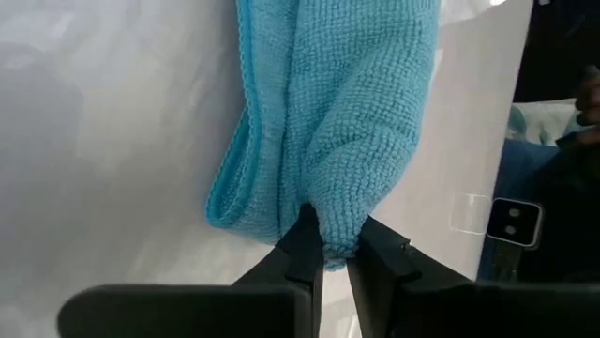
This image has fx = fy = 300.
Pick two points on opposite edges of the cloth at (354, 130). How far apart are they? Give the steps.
True span ≈ 6.5 cm
Edges: (242, 114), (418, 140)
Span in the image = √((418 - 242)² + (140 - 114)²) = 178 px
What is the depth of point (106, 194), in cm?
8.8
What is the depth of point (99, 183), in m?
0.087
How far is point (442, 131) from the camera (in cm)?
23.4
